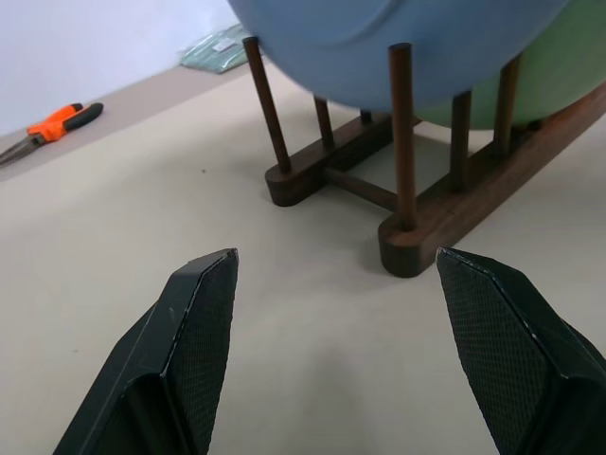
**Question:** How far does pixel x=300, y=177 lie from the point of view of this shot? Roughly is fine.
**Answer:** Around 9 inches.

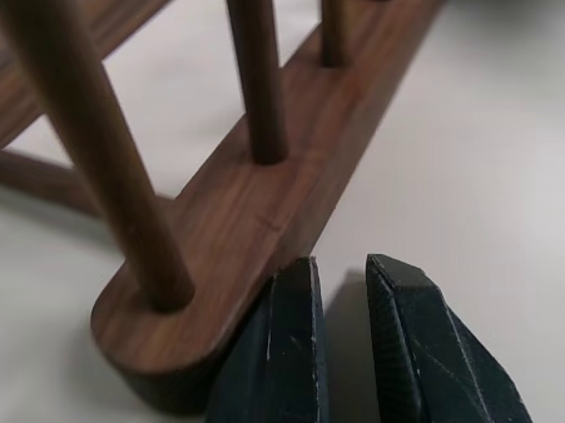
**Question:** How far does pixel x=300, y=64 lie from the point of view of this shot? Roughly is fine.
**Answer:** Around 5 inches.

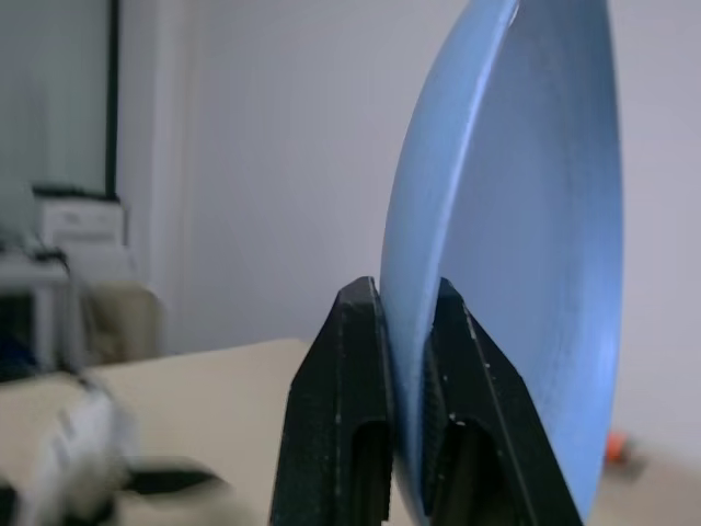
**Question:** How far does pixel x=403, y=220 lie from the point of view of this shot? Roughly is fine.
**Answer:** Around 3 inches.

